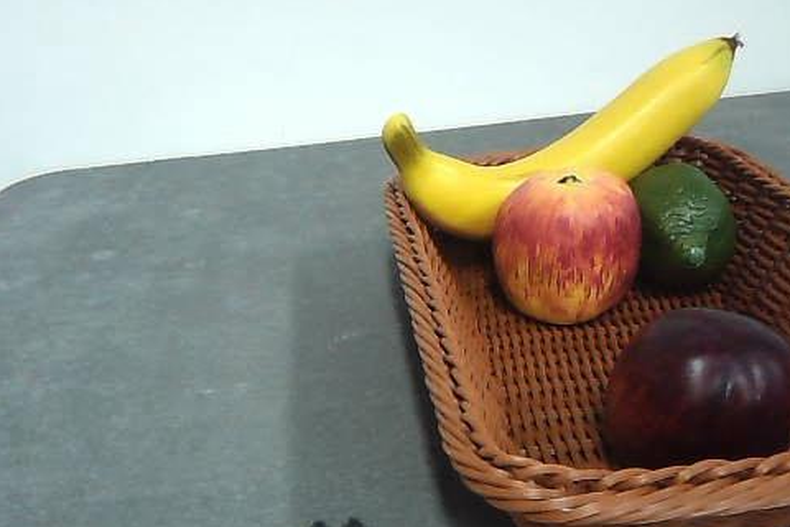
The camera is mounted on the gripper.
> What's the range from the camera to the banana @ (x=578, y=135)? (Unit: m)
About 0.40 m
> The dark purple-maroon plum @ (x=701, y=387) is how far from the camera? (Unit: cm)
About 25 cm
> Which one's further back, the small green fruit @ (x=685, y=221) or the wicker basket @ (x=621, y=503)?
The small green fruit
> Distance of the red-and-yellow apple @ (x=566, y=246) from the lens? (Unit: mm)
About 338 mm
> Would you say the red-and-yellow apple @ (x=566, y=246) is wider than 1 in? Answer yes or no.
Yes
